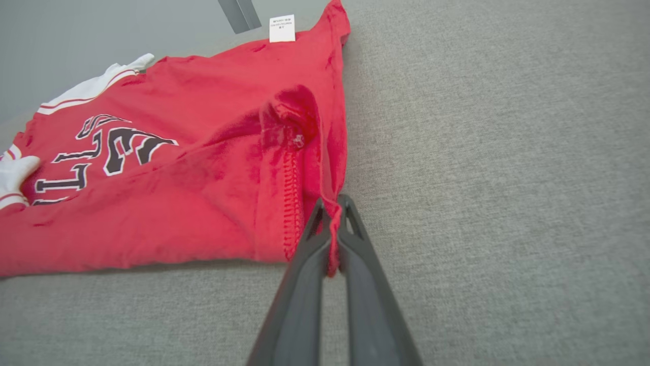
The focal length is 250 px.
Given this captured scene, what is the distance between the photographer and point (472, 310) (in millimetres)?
105

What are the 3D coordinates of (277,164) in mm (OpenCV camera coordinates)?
(-23, -8, 119)

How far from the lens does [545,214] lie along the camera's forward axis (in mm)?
117

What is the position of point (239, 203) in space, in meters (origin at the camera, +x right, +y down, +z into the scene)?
(-0.043, 0.011, 0.124)

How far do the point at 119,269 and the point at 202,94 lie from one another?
14.8 centimetres

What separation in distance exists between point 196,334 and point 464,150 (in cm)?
17.4

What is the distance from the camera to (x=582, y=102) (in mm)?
146

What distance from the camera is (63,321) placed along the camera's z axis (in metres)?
0.142

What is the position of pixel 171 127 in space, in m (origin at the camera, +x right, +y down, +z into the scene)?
(-0.121, -0.042, 0.195)

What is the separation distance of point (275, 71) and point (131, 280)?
0.593 feet

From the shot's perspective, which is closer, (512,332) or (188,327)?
(512,332)

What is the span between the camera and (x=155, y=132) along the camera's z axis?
0.198 metres

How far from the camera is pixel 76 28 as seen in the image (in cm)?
59.9

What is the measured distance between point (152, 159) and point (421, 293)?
7.44 inches

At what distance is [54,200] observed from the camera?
18.6 centimetres

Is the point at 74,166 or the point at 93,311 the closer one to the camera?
the point at 93,311

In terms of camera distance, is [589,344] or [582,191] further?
[582,191]

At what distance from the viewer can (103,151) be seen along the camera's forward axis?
0.668 feet

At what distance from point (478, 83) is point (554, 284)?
5.18 inches

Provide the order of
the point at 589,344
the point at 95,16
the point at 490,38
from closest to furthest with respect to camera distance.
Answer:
the point at 589,344
the point at 490,38
the point at 95,16

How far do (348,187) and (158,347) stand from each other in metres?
0.130

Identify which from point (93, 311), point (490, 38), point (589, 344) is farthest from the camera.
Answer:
point (490, 38)

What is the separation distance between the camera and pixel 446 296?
10.9 cm
